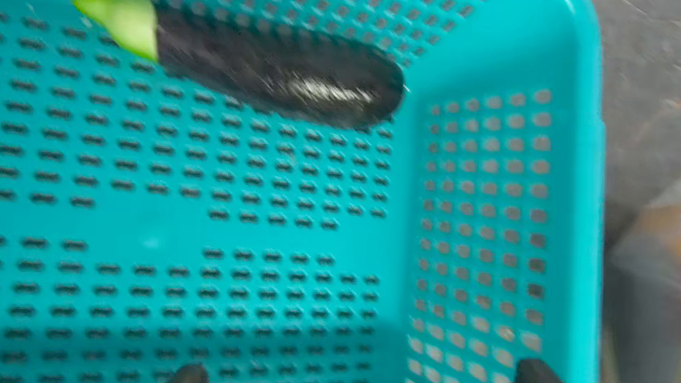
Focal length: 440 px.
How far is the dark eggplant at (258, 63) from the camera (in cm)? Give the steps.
Actual span ≈ 14.3 cm
Edge pixels: (108, 30), (402, 96)
Span in the image = √((402 − 108)² + (96 − 30)²) = 301 px
Distance from the camera = focal length × actual span ÷ span in the image = 440 × 14.3 ÷ 301 = 20.9 cm
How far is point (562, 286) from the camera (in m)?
0.188
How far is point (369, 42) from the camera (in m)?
0.238
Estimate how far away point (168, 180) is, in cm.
21.8
